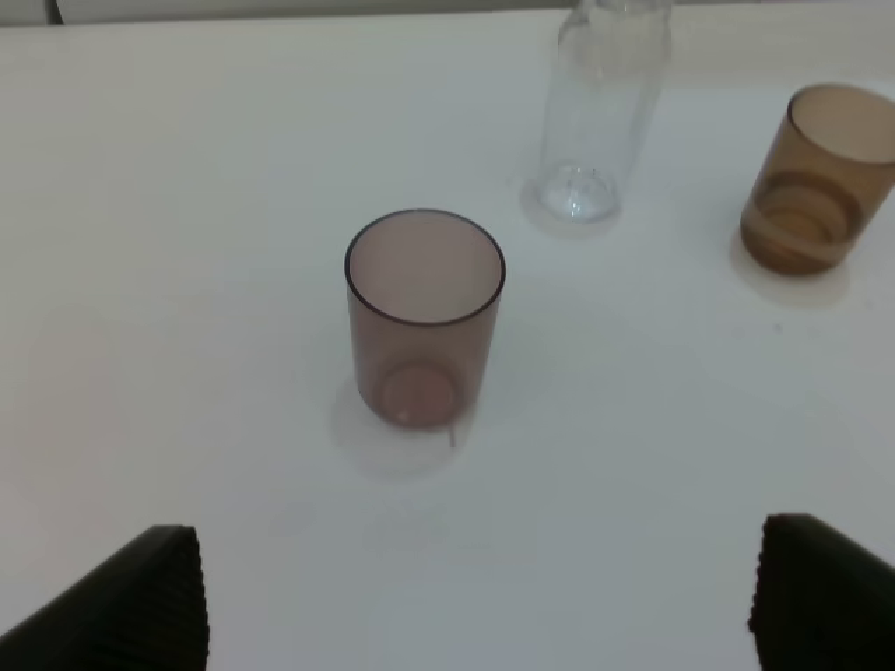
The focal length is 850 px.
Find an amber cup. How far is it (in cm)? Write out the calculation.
Pixel: (828, 174)
Edges: (785, 274), (864, 91)
Apparent size = √((864 - 785)² + (274 - 91)²) = 199 px
True size ≈ 10.3 cm
Depth = focal length · true size / apparent size = 850 · 10.3 / 199 = 44.0 cm
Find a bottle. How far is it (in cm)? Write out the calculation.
Pixel: (613, 41)
Edges: (549, 97), (651, 116)
Apparent size = √((651 - 549)² + (116 - 97)²) = 104 px
True size ≈ 5.6 cm
Depth = focal length · true size / apparent size = 850 · 5.6 / 104 = 45.8 cm
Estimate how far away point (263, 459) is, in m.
0.386
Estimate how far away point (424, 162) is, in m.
0.531
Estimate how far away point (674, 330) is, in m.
0.453
